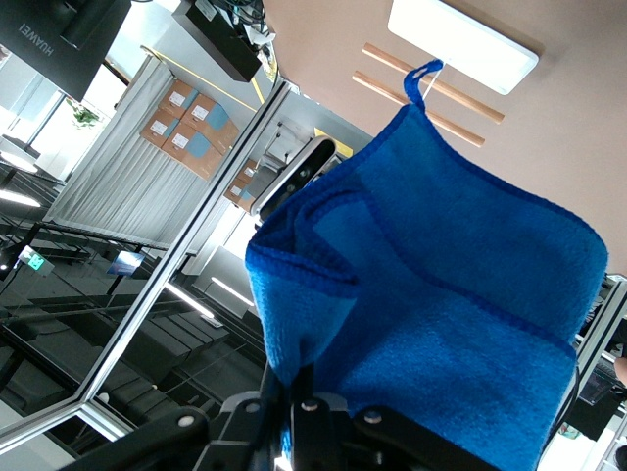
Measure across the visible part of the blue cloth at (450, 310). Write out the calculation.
True size ≈ 14.1 cm
Edge pixels: (318, 180), (555, 412)
Size in pixels = √((555 − 318)² + (412 − 180)²) = 332 px
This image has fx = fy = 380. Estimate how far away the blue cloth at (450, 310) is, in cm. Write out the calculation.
Distance = focal length × true size ÷ size in pixels = 380 × 14.1 ÷ 332 = 16.1 cm
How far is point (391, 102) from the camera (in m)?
0.91
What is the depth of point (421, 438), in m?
0.10
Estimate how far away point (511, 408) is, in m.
0.15
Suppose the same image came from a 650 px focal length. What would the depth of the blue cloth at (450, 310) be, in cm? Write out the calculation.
Distance = focal length × true size ÷ size in pixels = 650 × 14.1 ÷ 332 = 27.6 cm
